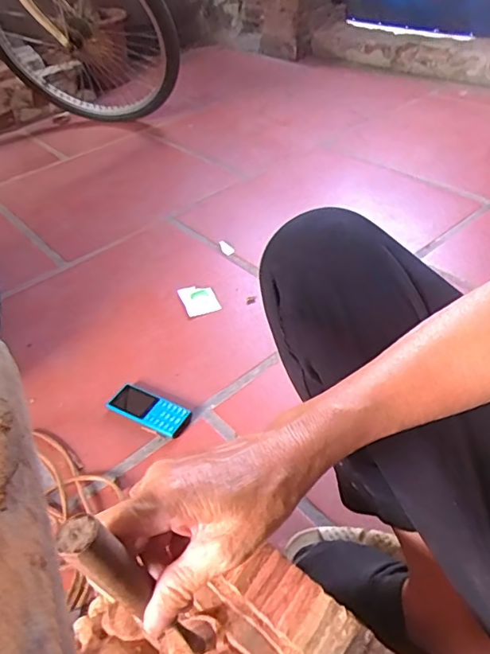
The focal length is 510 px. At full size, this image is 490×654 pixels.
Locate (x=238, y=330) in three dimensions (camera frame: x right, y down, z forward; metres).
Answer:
(-0.012, 0.006, 0.890)

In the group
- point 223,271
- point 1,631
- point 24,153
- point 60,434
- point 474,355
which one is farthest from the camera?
point 24,153

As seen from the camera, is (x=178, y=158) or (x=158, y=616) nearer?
(x=158, y=616)

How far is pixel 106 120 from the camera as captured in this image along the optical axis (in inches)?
63.88

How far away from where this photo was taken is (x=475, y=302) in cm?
34.6

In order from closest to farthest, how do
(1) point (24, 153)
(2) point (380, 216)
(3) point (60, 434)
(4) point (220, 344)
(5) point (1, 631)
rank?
1. (5) point (1, 631)
2. (3) point (60, 434)
3. (4) point (220, 344)
4. (2) point (380, 216)
5. (1) point (24, 153)

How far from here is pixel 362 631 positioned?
339 millimetres

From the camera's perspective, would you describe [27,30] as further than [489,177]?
Yes

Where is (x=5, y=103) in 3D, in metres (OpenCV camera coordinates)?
(-0.722, -0.674, 1.547)

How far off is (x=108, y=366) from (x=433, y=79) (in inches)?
61.39

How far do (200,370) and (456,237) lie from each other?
60.7cm

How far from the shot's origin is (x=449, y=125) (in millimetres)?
1474

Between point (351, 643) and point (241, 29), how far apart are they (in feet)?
8.507

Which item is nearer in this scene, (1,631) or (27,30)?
(1,631)

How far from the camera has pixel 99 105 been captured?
5.404 feet

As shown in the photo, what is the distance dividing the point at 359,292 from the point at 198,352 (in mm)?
494

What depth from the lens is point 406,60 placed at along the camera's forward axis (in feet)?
6.169

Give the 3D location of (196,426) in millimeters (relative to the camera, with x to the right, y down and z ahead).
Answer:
(-71, 143, 740)

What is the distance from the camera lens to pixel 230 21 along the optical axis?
237.0 cm

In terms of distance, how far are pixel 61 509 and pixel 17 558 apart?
54.4cm

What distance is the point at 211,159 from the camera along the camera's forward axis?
1400 millimetres

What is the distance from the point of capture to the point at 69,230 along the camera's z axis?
116.8cm

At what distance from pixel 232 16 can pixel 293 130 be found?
1244mm
